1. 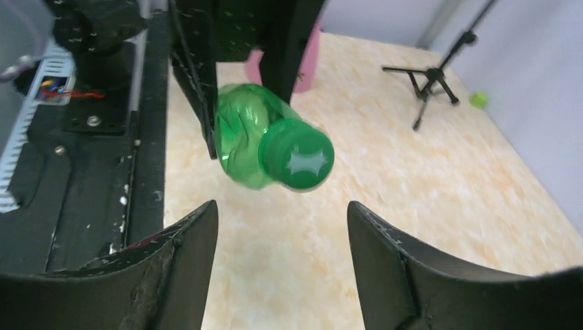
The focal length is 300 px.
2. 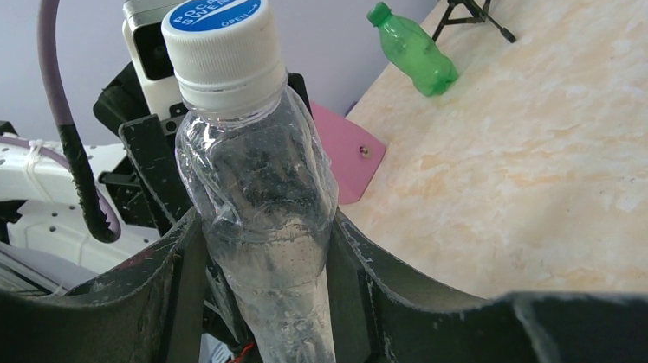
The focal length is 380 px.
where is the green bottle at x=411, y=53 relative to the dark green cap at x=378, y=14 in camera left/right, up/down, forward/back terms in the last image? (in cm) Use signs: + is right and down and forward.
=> (4.8, 5.1, 0.8)
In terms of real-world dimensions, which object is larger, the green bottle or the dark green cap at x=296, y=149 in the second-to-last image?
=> green bottle
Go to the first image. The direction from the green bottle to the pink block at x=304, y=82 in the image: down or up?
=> up
